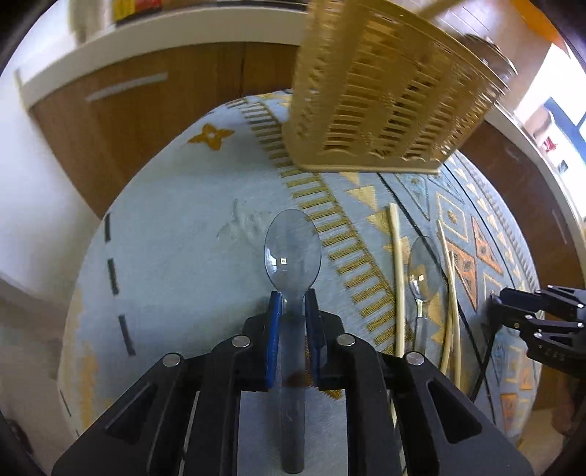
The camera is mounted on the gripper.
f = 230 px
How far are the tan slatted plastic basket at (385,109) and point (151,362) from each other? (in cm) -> 22
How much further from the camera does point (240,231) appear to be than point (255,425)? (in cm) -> 5
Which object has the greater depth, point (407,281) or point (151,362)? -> point (407,281)
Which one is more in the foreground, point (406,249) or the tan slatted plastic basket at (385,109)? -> tan slatted plastic basket at (385,109)
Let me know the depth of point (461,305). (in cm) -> 15
